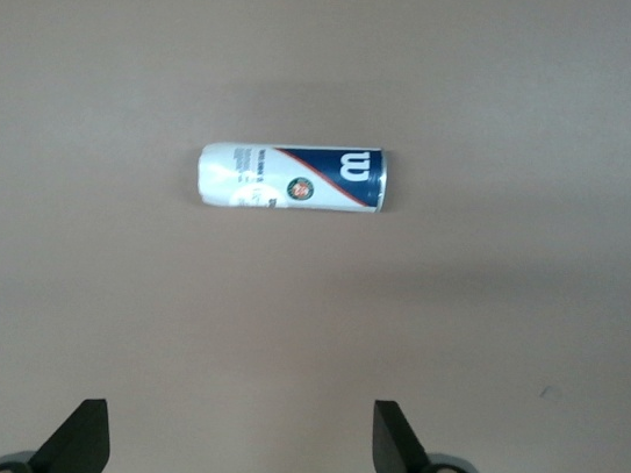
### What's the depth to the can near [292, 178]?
Roughly 49.8 cm.

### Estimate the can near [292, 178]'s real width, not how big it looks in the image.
Roughly 6.9 cm.

